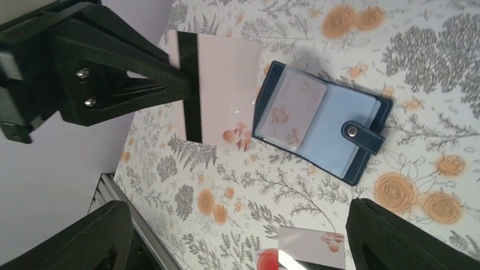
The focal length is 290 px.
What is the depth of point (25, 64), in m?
0.145
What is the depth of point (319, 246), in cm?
32.8
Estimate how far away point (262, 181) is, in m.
0.404
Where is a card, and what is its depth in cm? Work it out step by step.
Pixel: (300, 89)
Edge pixels: (276, 143), (307, 74)
Size in the image = √((307 - 276)² + (143 - 74)²) = 76 px
True size ≈ 9.3 cm
Depth = focal length × true size / size in the image = 290 × 9.3 / 76 = 35.5 cm
